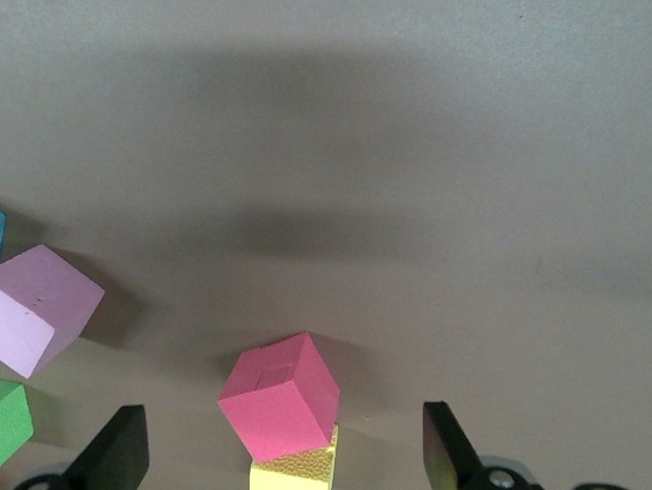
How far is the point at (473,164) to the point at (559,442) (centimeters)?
About 22.8 cm apart.

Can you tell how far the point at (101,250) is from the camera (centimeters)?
The camera is 36.0 cm from the point at (101,250).

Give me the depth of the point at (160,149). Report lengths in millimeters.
Its depth is about 321 mm.

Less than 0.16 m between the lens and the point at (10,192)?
No.

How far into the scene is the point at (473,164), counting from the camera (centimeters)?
Close to 29.3 cm.

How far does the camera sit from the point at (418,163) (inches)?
Around 11.7 in.

